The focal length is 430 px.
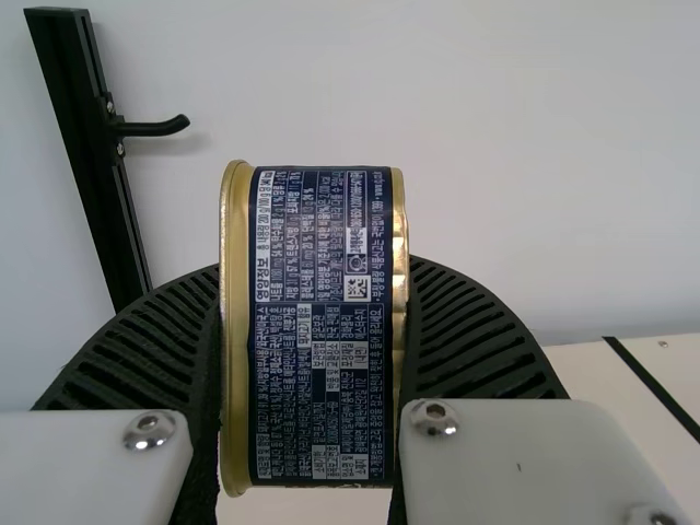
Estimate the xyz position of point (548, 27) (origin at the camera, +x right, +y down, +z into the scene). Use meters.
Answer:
(0.225, -0.258, 0.479)

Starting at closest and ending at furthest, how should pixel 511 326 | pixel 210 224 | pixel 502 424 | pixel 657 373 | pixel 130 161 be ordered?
pixel 502 424, pixel 511 326, pixel 130 161, pixel 210 224, pixel 657 373

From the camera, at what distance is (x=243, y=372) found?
0.337 ft

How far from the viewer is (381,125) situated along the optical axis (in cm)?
51.5

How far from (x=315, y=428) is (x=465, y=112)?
493 millimetres

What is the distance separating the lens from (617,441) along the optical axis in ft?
0.207

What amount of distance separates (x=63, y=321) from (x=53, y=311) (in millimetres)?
20

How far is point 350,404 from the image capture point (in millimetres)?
103

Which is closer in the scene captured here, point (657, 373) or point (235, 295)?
point (235, 295)

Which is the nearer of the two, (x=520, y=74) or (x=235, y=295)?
(x=235, y=295)

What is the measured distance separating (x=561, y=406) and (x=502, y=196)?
1.851 feet

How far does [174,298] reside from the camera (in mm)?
108

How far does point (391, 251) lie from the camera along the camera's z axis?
4.08 inches

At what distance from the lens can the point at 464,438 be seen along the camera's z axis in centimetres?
6.4

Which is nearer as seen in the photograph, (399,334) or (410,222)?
(399,334)

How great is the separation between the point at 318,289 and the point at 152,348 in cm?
3.8

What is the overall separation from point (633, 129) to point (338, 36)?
410mm

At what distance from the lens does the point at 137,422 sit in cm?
6.6

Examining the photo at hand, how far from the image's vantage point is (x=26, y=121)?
0.452 meters

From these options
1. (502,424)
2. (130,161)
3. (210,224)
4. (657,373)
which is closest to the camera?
(502,424)

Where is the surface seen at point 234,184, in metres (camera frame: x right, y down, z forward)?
(-0.028, -0.018, 0.105)

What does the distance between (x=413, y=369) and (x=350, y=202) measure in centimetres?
4.3

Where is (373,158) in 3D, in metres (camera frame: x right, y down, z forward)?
(0.029, -0.122, 0.536)
